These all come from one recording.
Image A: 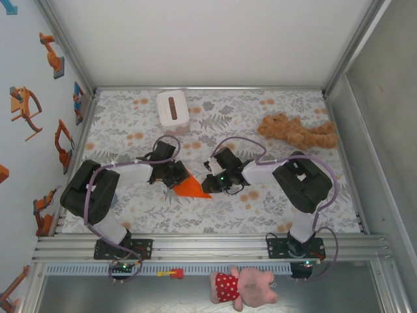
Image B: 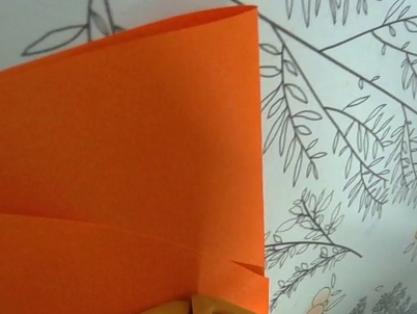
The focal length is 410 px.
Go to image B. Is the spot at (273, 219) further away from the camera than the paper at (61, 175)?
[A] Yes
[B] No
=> [A] Yes
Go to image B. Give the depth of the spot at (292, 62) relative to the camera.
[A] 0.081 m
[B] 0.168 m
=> [A] 0.081 m
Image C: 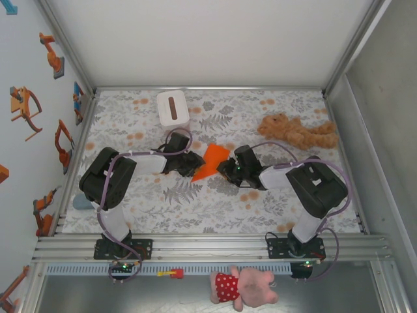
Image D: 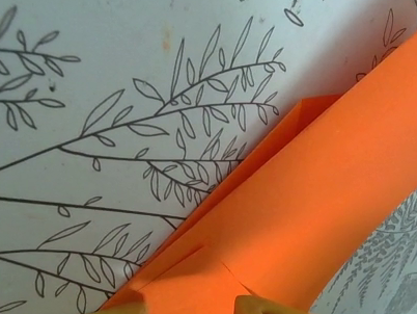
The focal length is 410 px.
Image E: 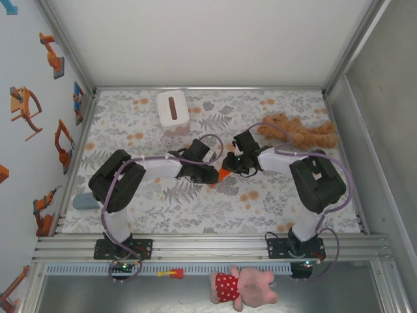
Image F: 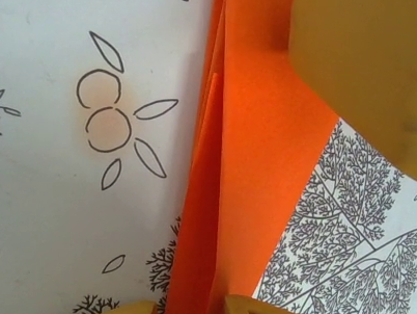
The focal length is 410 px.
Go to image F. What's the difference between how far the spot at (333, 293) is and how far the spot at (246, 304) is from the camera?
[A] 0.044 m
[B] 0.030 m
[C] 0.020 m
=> [A] 0.044 m
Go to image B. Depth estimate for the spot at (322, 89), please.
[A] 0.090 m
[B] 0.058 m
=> [A] 0.090 m
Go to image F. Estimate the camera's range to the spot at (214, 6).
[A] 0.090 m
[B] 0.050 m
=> [A] 0.090 m
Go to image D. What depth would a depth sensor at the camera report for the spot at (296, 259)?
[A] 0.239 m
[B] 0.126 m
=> [B] 0.126 m
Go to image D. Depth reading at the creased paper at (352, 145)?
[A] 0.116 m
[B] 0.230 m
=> [A] 0.116 m
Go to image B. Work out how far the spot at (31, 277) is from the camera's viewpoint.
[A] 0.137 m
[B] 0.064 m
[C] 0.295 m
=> [B] 0.064 m
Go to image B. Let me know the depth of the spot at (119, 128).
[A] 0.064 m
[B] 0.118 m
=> [A] 0.064 m
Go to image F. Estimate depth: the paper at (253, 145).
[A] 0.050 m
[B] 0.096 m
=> [B] 0.096 m
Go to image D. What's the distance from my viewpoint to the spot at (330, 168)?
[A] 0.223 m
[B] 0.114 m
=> [B] 0.114 m
